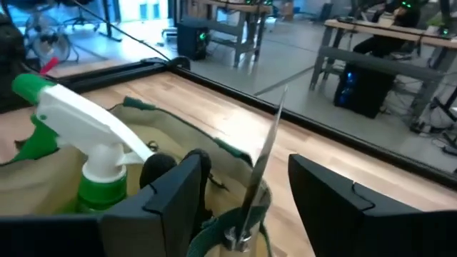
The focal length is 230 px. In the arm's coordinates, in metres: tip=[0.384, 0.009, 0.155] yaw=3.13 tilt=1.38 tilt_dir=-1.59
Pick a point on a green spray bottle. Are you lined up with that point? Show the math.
Green spray bottle: pixel (86, 135)
Where the gripper would land if lowered vertically: (241, 233)
Error right in the picture ≈ -0.097 m
Error up in the picture ≈ 0.036 m
Picture right, in the arm's axes = (cos(yaw), sin(yaw)) = (cos(3.13), sin(3.13)) = (-1.000, 0.012)
Picture up, in the arm's axes = (-sin(yaw), cos(yaw)) = (-0.012, -1.000)
Move = error right · picture right + error up · picture up = -0.097 · (-1.000, 0.012) + 0.036 · (-0.012, -1.000) = (0.097, -0.037) m
New position = tip + move = (0.384, 0.009) + (0.097, -0.037) = (0.481, -0.028) m
Distance to move = √(0.097² + (-0.037)²) = 0.104 m
Lined up (within 0.02 m)? 0.104 ≥ 0.02, so no
